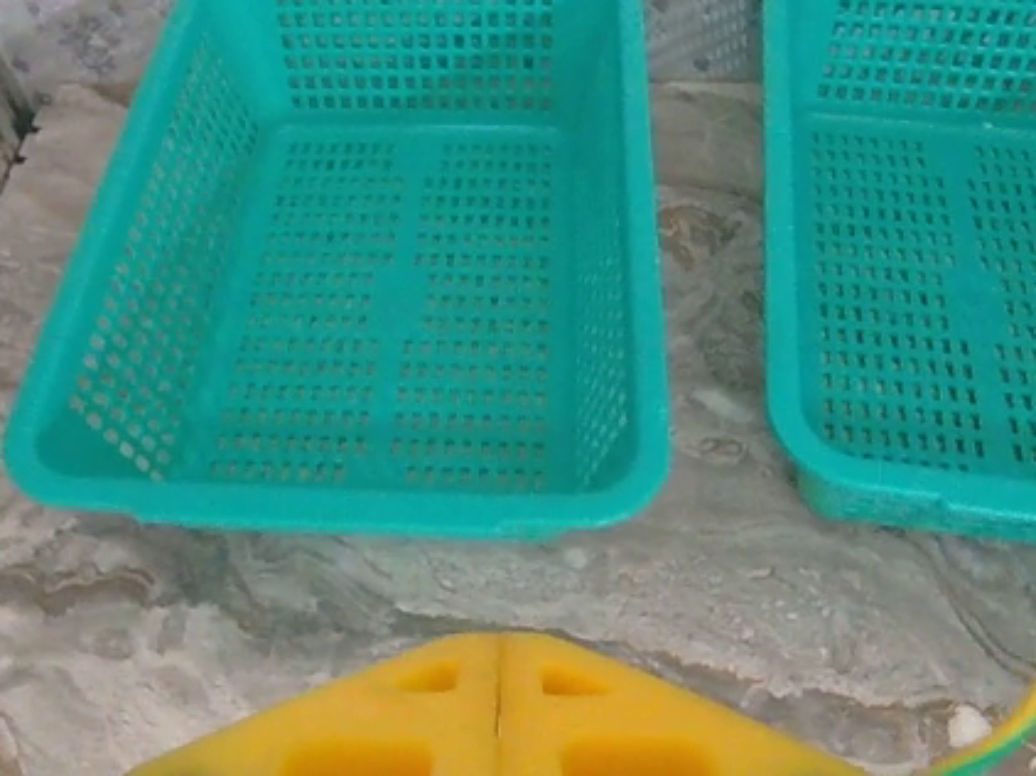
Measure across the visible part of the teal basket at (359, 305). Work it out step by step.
Actual span: about 26.0 cm
Opposite edges: (77, 245), (654, 245)
Span in the image = 654 - 77 = 577 px
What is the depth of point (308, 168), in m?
0.604
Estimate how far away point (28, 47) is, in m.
0.647
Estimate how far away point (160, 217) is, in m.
0.487
